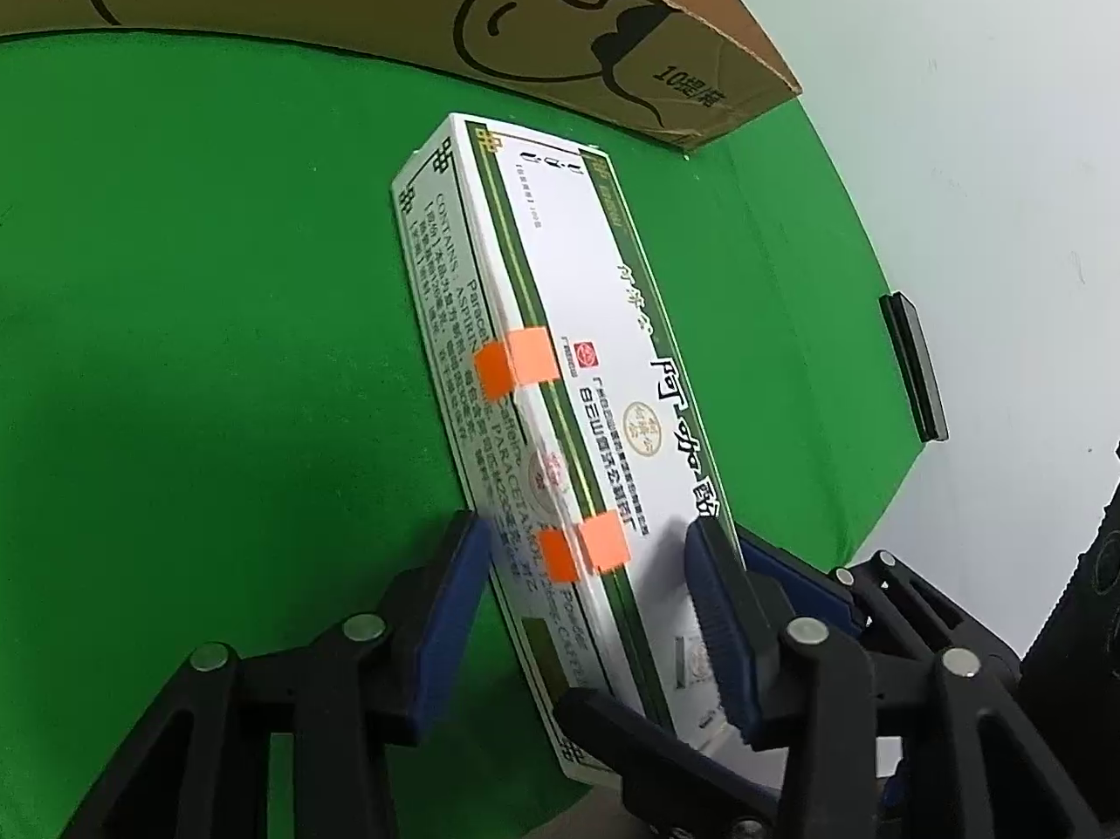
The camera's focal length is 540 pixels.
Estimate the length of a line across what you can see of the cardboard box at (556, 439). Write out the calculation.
True size: about 6.6 cm
Opposite edges: (458, 471), (691, 397)
Apparent size = sqrt((691 - 458)^2 + (471 - 397)^2) = 244 px
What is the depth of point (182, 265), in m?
0.098
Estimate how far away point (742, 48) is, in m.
0.193
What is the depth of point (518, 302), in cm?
11.9
